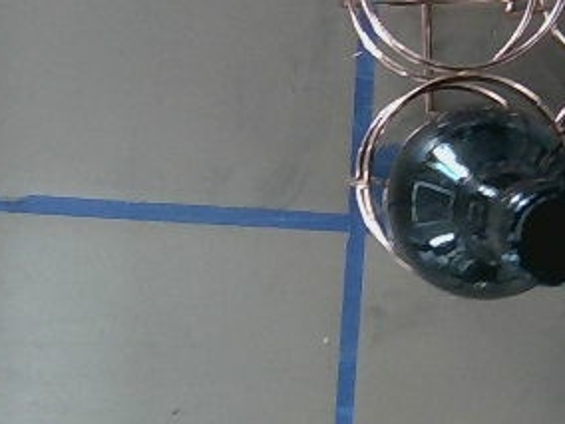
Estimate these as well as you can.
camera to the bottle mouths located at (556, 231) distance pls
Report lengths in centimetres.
About 23.9cm
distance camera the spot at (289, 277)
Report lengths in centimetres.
About 48.9cm
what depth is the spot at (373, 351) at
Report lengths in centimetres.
About 49.0cm
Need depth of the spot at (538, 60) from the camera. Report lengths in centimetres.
About 47.2cm
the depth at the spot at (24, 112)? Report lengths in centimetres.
About 48.9cm
